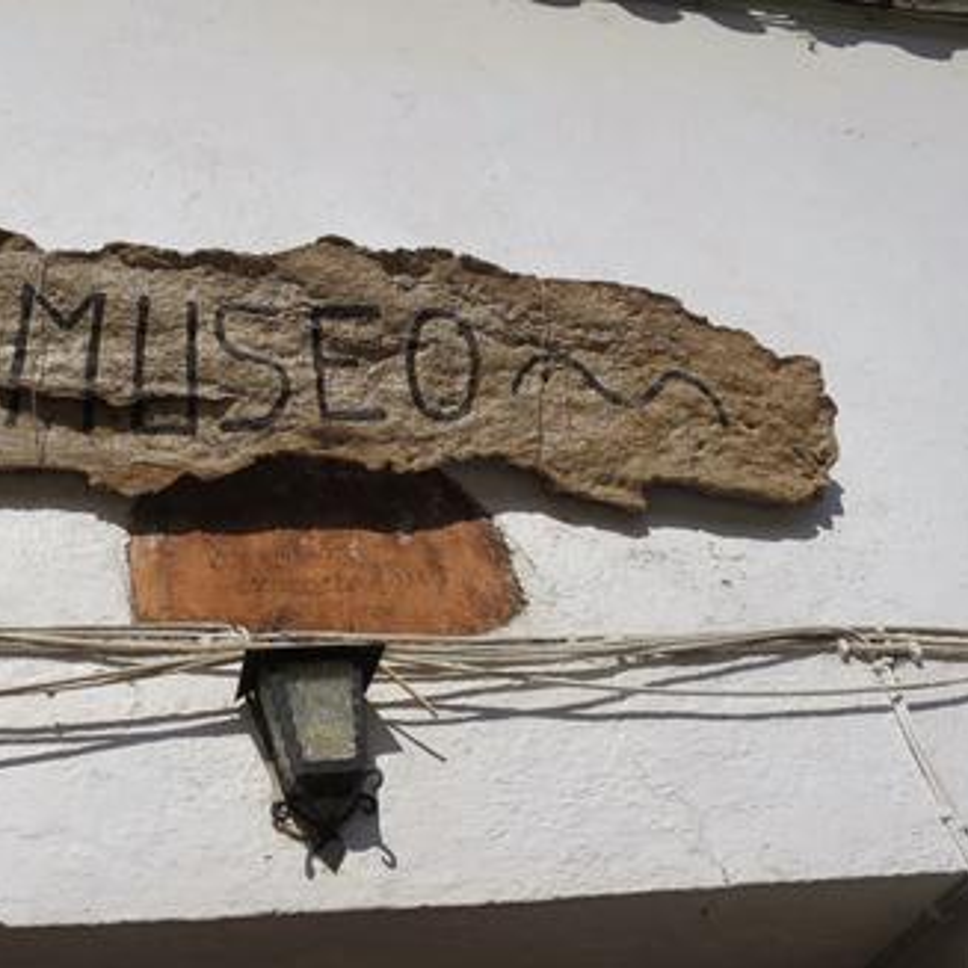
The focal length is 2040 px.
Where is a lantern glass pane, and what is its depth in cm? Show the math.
Position in the image: (324, 708)
Edges: (315, 661), (333, 759)
Apparent span = √((333 - 315)² + (759 - 661)²) = 100 px
Physical span ≈ 15.5 cm
Depth = focal length · physical span / apparent span = 2040 · 15.5 / 100 = 316.2 cm
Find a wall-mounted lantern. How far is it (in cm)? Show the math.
Position in the image: (315, 732)
Edges: (303, 646), (330, 842)
Apparent span = √((330 - 303)² + (842 - 646)²) = 198 px
Physical span ≈ 30.6 cm
Depth = focal length · physical span / apparent span = 2040 · 30.6 / 198 = 315.3 cm
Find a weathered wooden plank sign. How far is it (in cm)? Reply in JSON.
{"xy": [250, 365], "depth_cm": 361.2}
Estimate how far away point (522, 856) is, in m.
3.188
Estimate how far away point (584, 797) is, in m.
3.274
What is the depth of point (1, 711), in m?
3.163
